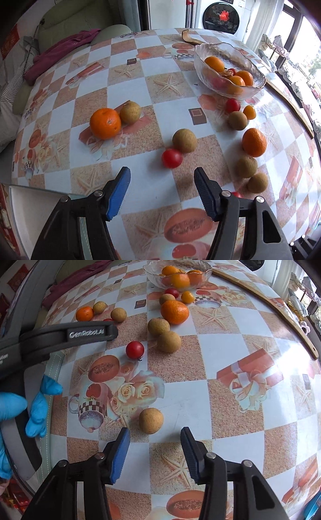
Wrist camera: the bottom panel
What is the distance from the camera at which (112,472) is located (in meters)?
0.06

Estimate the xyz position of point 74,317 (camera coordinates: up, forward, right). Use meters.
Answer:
(0.191, 0.240, -0.214)

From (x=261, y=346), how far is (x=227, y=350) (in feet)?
0.20

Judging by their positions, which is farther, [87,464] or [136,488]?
[136,488]

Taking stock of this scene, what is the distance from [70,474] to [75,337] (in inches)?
3.85

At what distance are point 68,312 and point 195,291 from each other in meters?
0.34

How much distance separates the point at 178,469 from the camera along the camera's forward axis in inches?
4.55

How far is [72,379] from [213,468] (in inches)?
8.48

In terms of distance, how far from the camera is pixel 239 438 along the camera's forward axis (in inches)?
4.43

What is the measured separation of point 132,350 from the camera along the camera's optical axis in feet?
0.47

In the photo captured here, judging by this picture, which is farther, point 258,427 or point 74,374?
point 74,374

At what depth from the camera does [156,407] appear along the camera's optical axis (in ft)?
0.45

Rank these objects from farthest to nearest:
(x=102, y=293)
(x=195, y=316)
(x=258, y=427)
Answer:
(x=102, y=293), (x=195, y=316), (x=258, y=427)

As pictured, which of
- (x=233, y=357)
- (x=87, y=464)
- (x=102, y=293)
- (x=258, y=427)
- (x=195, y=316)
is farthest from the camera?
(x=102, y=293)

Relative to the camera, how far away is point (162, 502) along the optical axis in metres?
0.10

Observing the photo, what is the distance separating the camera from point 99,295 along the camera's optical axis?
0.803ft

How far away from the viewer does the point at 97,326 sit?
0.322 ft

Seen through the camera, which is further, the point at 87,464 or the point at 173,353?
the point at 173,353

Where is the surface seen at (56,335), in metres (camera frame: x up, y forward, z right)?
(0.041, 0.065, -0.072)

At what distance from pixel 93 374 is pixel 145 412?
10.4 centimetres

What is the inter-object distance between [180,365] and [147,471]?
0.407ft

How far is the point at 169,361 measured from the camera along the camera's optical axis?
152 mm

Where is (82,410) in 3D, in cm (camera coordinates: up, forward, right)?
(-2.8, 15.6, -10.8)
